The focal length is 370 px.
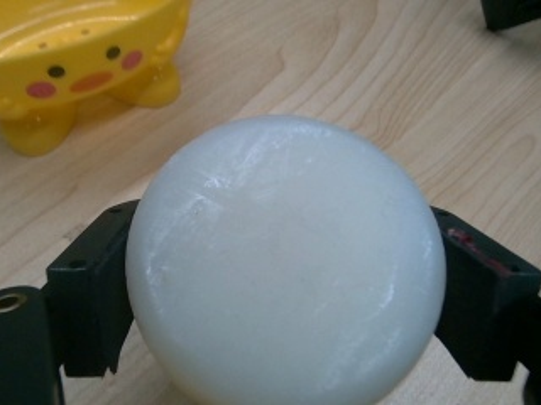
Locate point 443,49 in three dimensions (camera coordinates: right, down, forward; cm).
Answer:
(10.3, -9.2, 22.9)

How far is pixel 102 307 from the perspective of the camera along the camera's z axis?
0.067 metres

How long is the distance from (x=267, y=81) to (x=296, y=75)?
0.67 inches

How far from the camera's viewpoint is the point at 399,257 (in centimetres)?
6.9

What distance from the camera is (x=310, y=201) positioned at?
0.232 feet

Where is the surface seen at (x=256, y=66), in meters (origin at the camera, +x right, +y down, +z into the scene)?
(-0.008, -0.076, 0.204)

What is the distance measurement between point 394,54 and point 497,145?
0.076 metres

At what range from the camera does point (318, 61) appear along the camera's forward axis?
0.211m

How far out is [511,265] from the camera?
72mm

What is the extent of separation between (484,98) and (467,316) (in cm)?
17.5

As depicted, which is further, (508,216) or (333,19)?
(333,19)

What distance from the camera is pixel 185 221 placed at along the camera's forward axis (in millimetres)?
69

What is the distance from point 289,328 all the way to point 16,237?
0.134m

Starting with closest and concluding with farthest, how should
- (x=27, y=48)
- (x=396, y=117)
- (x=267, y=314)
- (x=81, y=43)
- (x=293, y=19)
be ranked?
(x=267, y=314)
(x=81, y=43)
(x=27, y=48)
(x=396, y=117)
(x=293, y=19)

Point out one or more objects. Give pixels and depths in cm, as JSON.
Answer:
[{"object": "ball", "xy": [286, 260], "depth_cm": 6.7}, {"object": "bowl", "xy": [38, 51], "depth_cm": 11.6}]

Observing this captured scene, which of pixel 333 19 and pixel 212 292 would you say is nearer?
pixel 212 292

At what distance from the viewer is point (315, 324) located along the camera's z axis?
6.4 centimetres

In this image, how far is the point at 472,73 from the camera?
0.221 meters
